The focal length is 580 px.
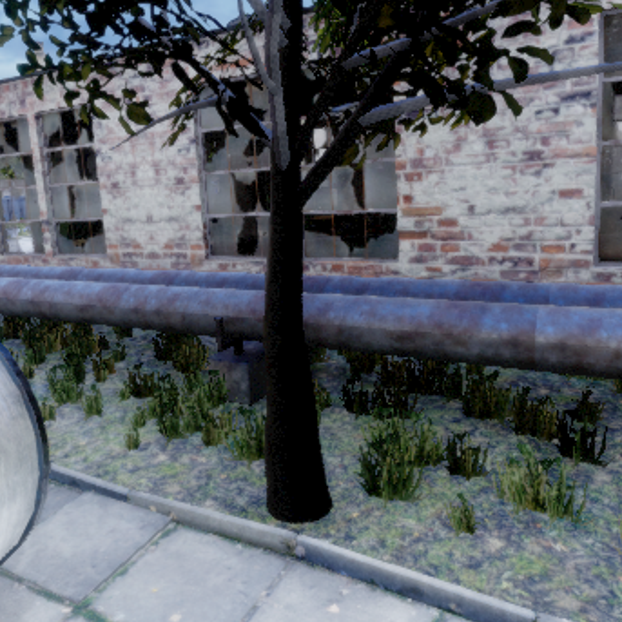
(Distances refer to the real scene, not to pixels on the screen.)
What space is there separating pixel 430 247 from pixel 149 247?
5.55 meters

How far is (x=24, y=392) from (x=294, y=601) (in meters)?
2.10

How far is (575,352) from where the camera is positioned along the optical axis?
503 centimetres

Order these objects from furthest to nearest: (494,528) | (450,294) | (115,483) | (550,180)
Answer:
1. (550,180)
2. (450,294)
3. (115,483)
4. (494,528)

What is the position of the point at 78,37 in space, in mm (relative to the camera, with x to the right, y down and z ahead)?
(-2168, -2563, 5060)

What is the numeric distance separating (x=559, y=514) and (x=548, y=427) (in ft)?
4.23

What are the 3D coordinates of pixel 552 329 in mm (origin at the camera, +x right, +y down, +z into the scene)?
(1997, 125, 5100)

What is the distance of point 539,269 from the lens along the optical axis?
26.9 feet

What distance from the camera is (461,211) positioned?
844 centimetres

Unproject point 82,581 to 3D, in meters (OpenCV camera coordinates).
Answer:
(-1.54, 1.78, 3.88)

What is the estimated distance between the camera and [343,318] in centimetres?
592

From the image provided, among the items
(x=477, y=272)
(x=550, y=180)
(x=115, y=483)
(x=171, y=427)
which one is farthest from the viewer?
(x=477, y=272)

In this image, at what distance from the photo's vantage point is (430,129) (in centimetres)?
834

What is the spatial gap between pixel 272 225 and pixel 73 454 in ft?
10.7

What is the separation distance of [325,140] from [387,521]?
30.3 metres

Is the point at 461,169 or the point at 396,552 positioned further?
the point at 461,169

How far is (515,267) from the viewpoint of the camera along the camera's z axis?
8316mm

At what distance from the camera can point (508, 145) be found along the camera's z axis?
796 centimetres

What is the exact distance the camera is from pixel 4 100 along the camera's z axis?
12.1 m

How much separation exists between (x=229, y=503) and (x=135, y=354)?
15.2 ft

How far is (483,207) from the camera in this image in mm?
8300

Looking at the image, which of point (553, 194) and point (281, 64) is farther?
point (553, 194)

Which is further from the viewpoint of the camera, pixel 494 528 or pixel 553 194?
pixel 553 194
